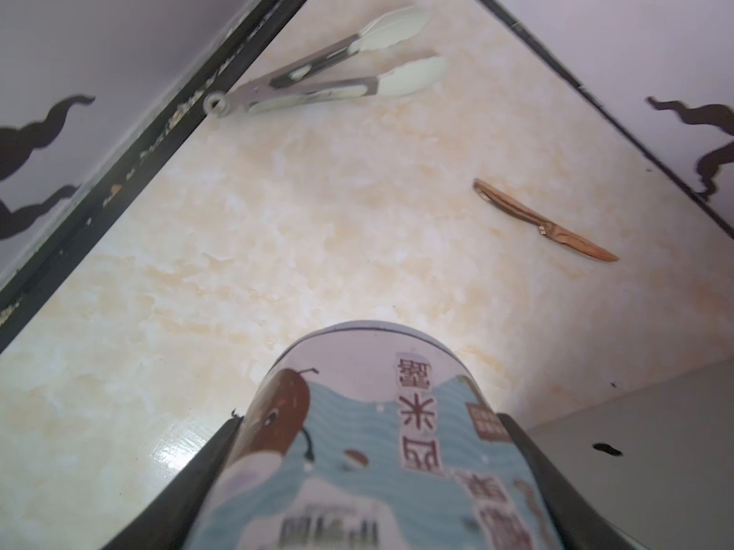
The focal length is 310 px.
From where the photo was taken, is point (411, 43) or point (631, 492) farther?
point (411, 43)

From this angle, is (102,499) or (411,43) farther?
(411,43)

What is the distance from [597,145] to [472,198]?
210 millimetres

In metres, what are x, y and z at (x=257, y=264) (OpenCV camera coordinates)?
(-0.103, -0.010, 0.288)

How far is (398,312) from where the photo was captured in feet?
1.048

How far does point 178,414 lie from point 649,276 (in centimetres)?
56.3

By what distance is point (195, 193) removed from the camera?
27.9cm

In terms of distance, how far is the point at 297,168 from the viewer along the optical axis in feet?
1.001

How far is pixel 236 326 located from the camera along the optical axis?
0.280 m

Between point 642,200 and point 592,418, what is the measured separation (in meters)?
0.286

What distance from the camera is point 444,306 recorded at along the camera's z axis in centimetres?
33.3

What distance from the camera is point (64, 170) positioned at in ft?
0.899

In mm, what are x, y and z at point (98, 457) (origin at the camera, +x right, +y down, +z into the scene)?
(-213, 134, 247)

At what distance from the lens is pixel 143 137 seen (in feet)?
1.032

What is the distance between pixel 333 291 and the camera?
30.5cm

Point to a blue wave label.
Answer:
[376,458]

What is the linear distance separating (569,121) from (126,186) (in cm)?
52.7

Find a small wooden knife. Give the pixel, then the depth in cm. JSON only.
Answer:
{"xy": [542, 223], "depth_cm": 37.0}

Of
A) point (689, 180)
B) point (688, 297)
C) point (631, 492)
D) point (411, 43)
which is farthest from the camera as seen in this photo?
point (689, 180)
